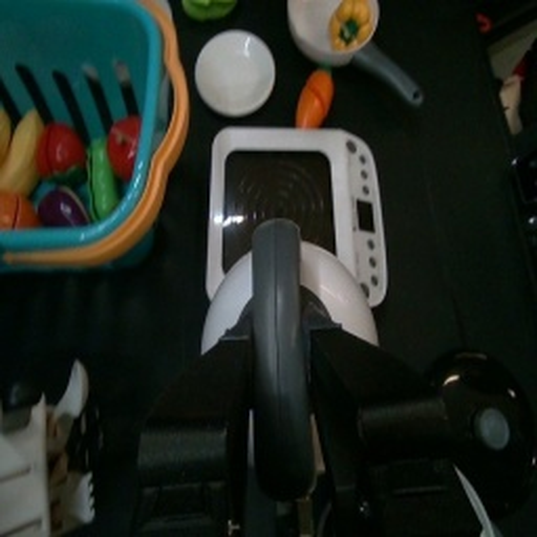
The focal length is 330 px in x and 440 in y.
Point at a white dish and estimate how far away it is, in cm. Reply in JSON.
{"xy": [238, 72], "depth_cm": 40.8}
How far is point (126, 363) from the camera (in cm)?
32.4
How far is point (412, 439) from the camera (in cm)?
7.1
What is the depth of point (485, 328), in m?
0.343
